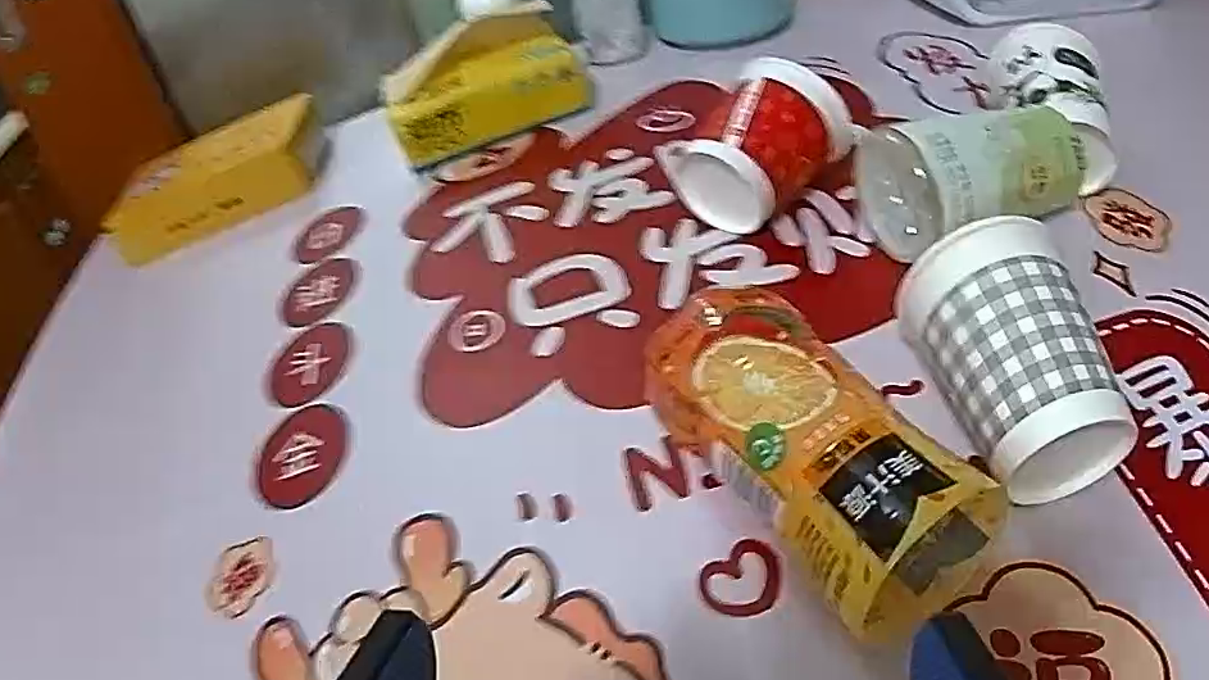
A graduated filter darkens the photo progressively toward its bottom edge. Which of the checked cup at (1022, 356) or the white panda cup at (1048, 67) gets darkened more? the checked cup
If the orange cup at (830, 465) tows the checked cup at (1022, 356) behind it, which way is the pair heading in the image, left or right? left
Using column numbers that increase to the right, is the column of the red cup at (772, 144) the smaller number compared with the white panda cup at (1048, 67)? yes
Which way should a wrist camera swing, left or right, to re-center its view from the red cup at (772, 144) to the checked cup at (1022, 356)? right
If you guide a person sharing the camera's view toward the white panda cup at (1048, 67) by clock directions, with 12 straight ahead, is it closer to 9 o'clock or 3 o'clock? 3 o'clock
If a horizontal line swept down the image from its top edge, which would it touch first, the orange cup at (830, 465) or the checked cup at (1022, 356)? the checked cup
